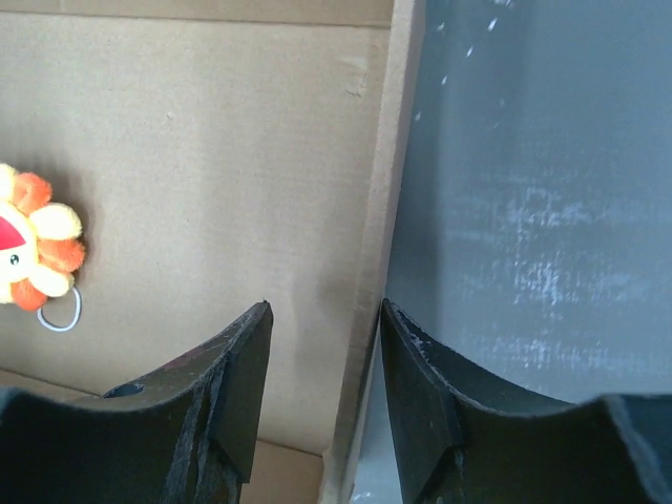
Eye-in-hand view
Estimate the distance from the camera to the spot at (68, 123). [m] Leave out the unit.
0.189
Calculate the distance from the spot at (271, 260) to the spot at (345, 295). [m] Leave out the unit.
0.035
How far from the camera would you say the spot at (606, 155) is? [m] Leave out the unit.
0.144
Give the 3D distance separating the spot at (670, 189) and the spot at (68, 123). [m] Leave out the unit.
0.248
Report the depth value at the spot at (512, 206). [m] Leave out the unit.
0.153
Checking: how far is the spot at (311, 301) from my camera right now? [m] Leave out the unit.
0.172
